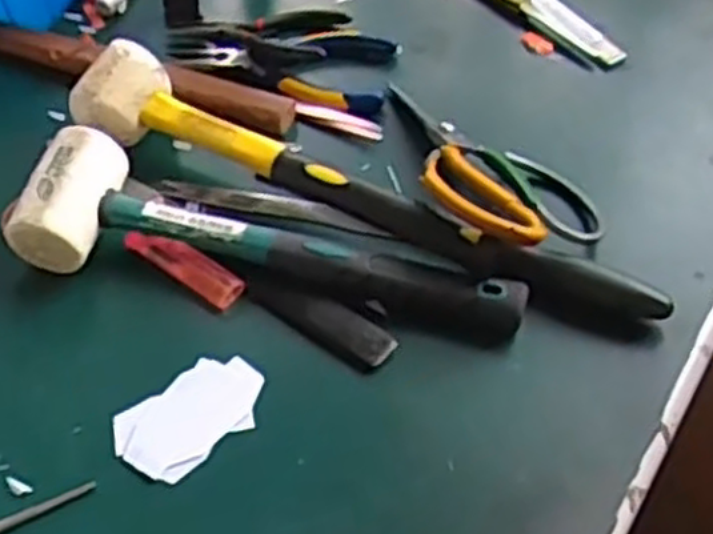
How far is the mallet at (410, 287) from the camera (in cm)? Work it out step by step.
Endpoints: (34, 165), (513, 337)
Actual size ≈ 28.3 cm
Size in pixels = sqrt((513 - 34)^2 + (337 - 165)^2) = 509 px
Focal length ≈ 960 px
Depth = focal length * actual size / size in pixels = 960 * 28.3 / 509 = 53.4 cm
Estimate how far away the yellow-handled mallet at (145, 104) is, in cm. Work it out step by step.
Endpoints: (77, 83), (670, 300)
Actual size ≈ 35.9 cm
Size in pixels = sqrt((670 - 77)^2 + (300 - 83)^2) = 631 px
Depth = focal length * actual size / size in pixels = 960 * 35.9 / 631 = 54.6 cm
